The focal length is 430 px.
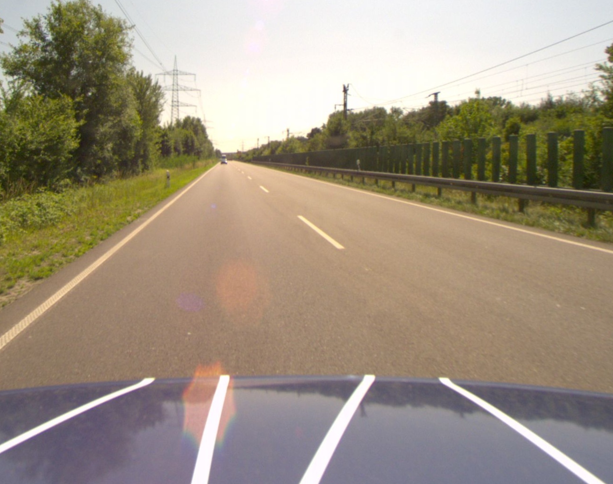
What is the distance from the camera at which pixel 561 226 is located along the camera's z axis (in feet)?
33.7

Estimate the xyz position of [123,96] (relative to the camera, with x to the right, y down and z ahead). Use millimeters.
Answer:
(-12319, -9585, 26070)

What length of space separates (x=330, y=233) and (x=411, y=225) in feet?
7.63

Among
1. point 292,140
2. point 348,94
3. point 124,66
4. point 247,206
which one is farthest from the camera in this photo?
point 292,140

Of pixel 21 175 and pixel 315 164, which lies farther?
pixel 315 164

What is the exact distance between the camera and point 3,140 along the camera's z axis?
1193 cm

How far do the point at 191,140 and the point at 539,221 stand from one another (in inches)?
2815

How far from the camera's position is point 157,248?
783 centimetres

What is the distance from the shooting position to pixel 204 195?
720 inches

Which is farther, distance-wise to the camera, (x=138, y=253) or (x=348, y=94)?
(x=348, y=94)

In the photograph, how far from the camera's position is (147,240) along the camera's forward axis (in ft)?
28.2

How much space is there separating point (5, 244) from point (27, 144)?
8501 millimetres

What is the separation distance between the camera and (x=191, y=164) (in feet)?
170

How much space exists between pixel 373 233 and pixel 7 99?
12843mm

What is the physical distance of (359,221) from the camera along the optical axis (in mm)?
11122

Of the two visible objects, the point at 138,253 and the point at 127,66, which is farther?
the point at 127,66

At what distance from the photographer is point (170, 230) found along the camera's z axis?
9688 mm

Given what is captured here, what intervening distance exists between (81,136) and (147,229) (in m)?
14.4

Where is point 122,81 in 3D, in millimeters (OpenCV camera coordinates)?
(-10580, -9113, 22138)

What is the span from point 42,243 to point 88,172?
1537 cm

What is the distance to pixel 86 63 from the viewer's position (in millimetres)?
19396

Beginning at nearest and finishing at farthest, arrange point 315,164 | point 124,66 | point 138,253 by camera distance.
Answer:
1. point 138,253
2. point 124,66
3. point 315,164

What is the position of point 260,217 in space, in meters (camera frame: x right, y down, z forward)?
(-1.32, -0.69, 11.91)
